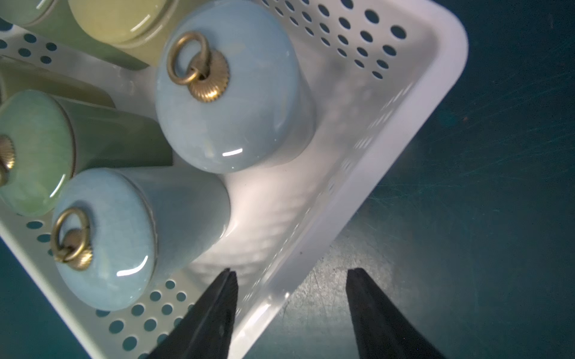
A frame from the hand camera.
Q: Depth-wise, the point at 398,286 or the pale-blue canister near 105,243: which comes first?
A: the pale-blue canister near 105,243
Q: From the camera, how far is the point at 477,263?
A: 152 mm
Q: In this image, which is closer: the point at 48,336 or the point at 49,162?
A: the point at 49,162
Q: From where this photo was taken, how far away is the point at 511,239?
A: 147 mm
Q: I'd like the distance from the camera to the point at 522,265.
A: 146 mm
